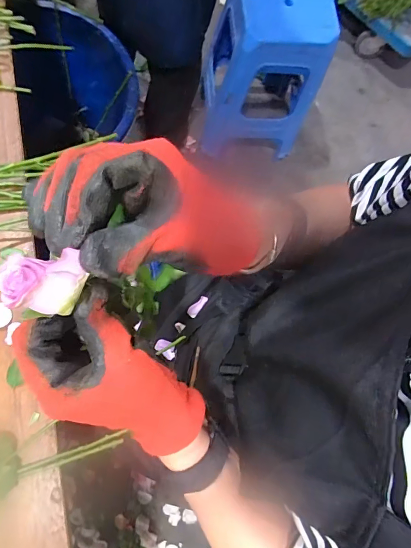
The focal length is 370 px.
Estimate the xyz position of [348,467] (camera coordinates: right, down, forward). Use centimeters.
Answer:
(8.5, 11.7, 22.2)

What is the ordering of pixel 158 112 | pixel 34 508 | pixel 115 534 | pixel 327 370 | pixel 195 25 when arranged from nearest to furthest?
pixel 327 370, pixel 34 508, pixel 115 534, pixel 195 25, pixel 158 112

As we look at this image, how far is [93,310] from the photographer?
224 mm

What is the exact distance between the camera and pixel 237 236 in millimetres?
259

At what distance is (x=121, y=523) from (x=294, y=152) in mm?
1597

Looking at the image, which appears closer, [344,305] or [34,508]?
[344,305]

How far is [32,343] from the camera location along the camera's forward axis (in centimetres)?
21.4

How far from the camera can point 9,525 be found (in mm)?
439

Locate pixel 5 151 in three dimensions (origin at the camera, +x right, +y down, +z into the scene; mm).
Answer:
(-331, -199, 607)

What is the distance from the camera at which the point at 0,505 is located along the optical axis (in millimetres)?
441

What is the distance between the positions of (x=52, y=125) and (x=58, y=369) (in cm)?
124.2

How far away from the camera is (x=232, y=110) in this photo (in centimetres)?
141.1

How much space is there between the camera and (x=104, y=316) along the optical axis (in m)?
0.23

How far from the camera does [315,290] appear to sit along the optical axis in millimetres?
310

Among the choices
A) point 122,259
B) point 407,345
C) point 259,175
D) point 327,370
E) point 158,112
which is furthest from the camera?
point 259,175

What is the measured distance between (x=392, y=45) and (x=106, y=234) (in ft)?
8.79

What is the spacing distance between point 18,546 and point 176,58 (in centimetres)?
130.8

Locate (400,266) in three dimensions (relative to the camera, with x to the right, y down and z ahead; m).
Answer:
(0.130, -0.003, 0.267)

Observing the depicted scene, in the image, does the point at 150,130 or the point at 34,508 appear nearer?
the point at 34,508

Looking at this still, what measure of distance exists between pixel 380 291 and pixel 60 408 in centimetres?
22.5

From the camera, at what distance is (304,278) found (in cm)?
32.3

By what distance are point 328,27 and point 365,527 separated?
59.08 inches

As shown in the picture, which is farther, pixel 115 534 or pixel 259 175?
pixel 259 175
